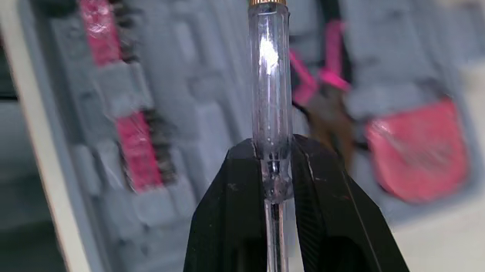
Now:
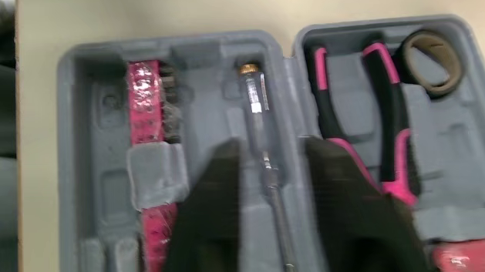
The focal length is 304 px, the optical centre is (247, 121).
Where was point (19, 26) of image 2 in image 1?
out of view
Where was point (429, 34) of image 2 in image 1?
out of view
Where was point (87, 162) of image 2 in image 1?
[65, 87]
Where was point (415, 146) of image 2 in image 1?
[349, 37]
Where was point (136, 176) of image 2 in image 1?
[105, 93]
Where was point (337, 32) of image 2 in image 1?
out of view
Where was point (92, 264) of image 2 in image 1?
[86, 164]
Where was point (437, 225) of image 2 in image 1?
[368, 104]
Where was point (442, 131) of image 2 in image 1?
[378, 20]
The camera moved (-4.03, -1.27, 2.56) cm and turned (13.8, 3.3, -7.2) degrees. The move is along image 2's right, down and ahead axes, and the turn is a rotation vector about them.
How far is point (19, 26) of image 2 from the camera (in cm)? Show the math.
Same point in image 1: out of view, so can't triangulate
Depth ≈ 18.1 cm
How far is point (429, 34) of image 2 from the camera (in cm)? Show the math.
Same point in image 1: out of view, so can't triangulate
Depth ≈ 19.2 cm
